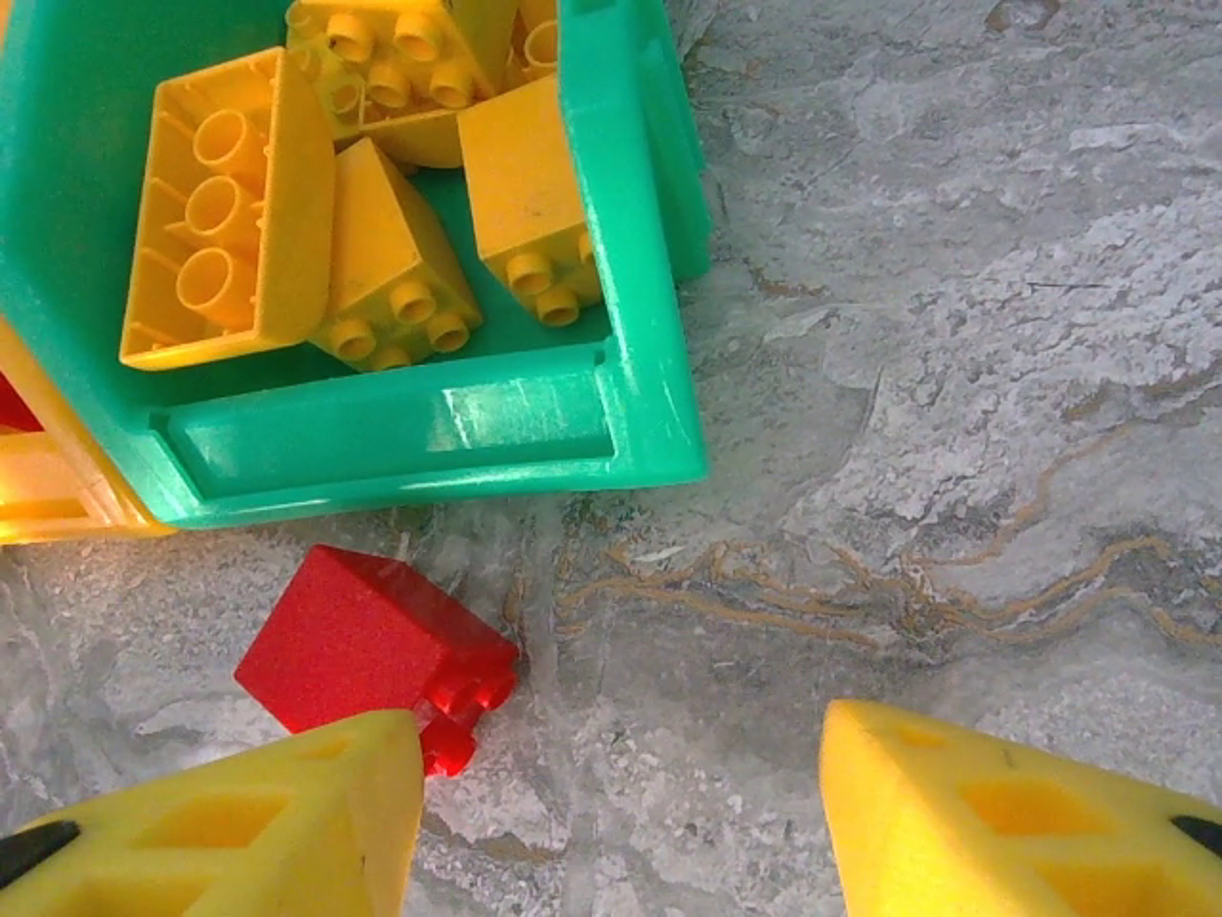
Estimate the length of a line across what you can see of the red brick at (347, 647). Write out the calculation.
Actual size ≈ 4.7 cm
Endpoints: (277, 604), (474, 725)
Apparent size = √((474 - 277)² + (725 - 604)²) = 231 px
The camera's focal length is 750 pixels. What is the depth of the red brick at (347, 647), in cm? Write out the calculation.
Distance from the camera = focal length × actual size / apparent size = 750 × 4.7 / 231 = 15.3 cm
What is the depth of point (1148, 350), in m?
0.140
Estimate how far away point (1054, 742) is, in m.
0.130
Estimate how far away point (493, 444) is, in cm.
13.8
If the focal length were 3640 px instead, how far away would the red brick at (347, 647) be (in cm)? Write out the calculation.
Distance from the camera = focal length × actual size / apparent size = 3640 × 4.7 / 231 = 74.1 cm
